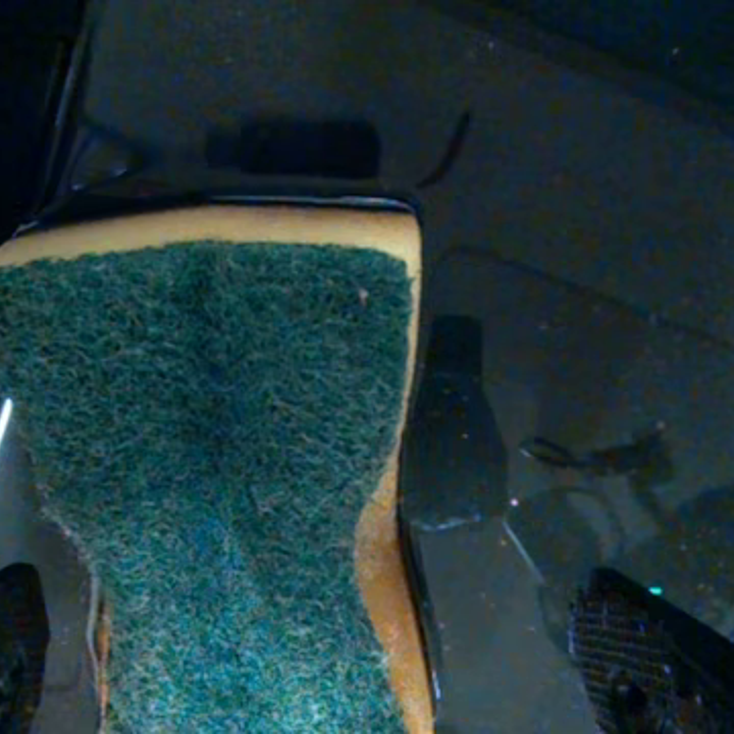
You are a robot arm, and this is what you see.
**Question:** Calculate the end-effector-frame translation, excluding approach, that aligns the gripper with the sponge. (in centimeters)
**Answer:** left: 1.2 cm / up: 4.1 cm

